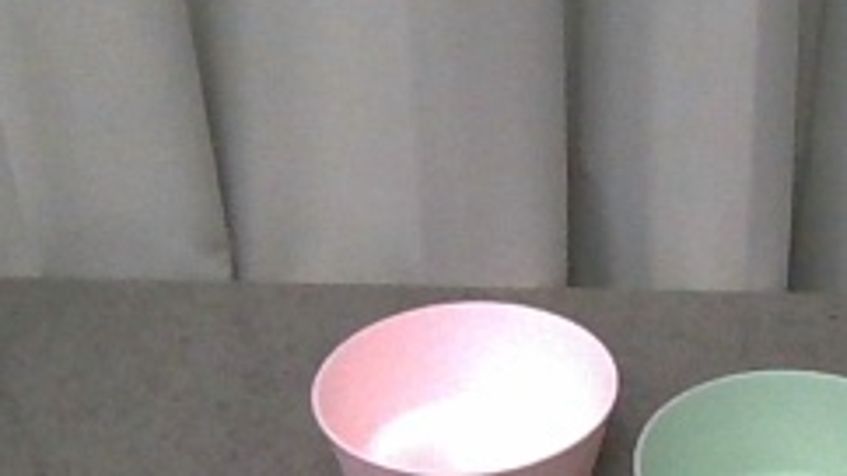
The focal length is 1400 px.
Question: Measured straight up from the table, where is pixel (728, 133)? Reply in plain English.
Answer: Relative to the table, the height of pixel (728, 133) is 8.3 centimetres.

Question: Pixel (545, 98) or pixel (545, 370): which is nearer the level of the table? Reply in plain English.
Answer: The one that's lower is pixel (545, 370).

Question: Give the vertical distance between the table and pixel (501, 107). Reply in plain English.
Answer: Relative to the table, the height of pixel (501, 107) is 9.7 centimetres.

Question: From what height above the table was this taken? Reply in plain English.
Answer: The camera is 35.2 centimetres above the table.

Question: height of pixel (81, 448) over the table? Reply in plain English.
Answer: Pixel (81, 448) is 0.0 centimetres above the table.

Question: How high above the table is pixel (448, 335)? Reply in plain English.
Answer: Relative to the table, the height of pixel (448, 335) is 3.5 centimetres.

